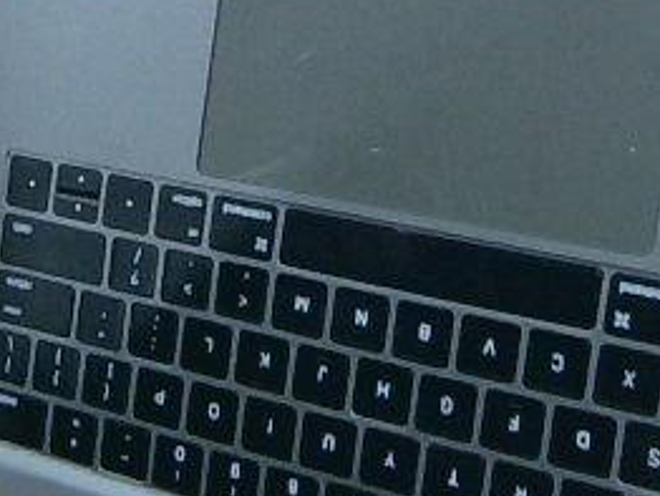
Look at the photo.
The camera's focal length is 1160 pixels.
1. Using depth, how far is the spot at pixel <464, 182> from the spot at pixel <396, 61>? (Unit: inches)
In the real scene, the spot at pixel <464, 182> and the spot at pixel <396, 61> are separated by 1.5 inches, point to point.
2. Camera-to-spot at pixel <421, 451> range? (Unit: inches)
Relative to the camera, the spot at pixel <421, 451> sits at a depth of 12.9 inches.
3. Depth of the spot at pixel <39, 96> from the viewer? (Unit: inches)
From where the picture was taken, the spot at pixel <39, 96> is about 14.7 inches away.
4. Quick one: depth of the spot at pixel <568, 112>? (Unit: inches)
The spot at pixel <568, 112> sits 11.9 inches from the camera.
5. How far back from the lens is the spot at pixel <464, 182>? (Unit: inches)
Measured from the camera, the spot at pixel <464, 182> is 12.4 inches away.
6. Give me the direct distance from the spot at pixel <144, 321> to the spot at pixel <316, 255>. (Unit: inches)
The segment joining the spot at pixel <144, 321> and the spot at pixel <316, 255> has a length of 2.4 inches.
7. Give me the range from the camera to the spot at pixel <396, 61>. (Unit: inches)
The spot at pixel <396, 61> is at a depth of 12.6 inches.
